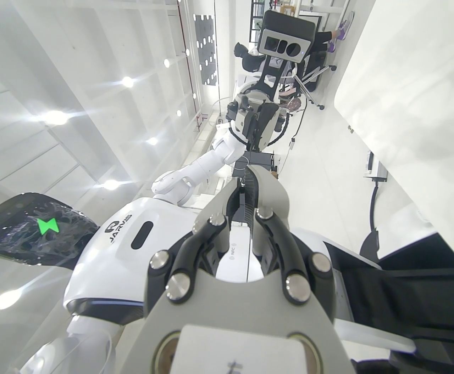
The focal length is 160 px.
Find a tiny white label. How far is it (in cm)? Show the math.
Pixel: (204, 350)
Opposite edges: (176, 349), (303, 349)
Span in pixels = 303 - 176 = 127 px
True span ~ 3.6 cm
Depth = focal length * true span / span in pixels = 160 * 3.6 / 127 = 4.5 cm
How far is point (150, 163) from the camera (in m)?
5.43
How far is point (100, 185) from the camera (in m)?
4.17
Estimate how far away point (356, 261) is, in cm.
55.9
